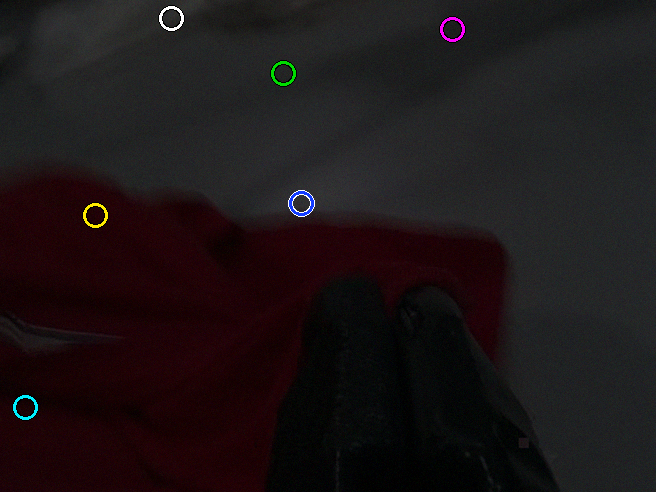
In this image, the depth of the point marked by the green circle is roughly 40.8 centimetres.
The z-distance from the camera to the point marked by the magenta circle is 34.9 centimetres.
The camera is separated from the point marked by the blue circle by 29.4 centimetres.
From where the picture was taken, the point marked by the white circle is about 54.2 centimetres away.
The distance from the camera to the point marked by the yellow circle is 19.5 centimetres.
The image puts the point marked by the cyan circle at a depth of 16.7 centimetres.
